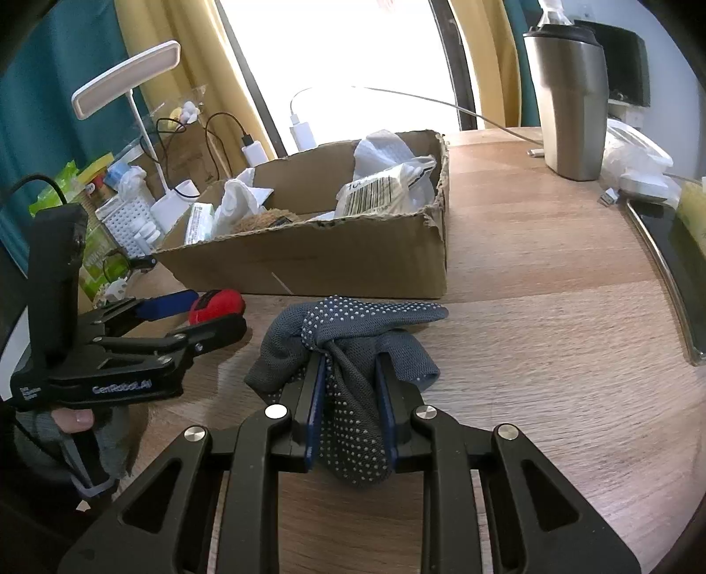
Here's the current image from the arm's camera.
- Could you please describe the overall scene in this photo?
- A black two-jawed gripper is holding a dark grey fabric item with pale dots above a wooden table, while another black gripper device is visible on the left. Behind them are an open cardboard box filled with assorted items, a white lamp and a metallic tumbler. A bright window with yellow and teal curtains is in the background.
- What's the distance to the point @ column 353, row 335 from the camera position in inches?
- Roughly 4.6 inches from the viewpoint.
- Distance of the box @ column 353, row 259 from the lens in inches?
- That's 5.8 inches.
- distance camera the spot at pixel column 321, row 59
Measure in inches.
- Approximately 33.7 inches.
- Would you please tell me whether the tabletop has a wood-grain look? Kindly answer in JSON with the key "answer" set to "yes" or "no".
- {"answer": "yes"}
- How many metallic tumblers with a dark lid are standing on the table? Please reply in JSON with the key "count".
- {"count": 1}
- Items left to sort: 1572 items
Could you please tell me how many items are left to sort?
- 1572 items
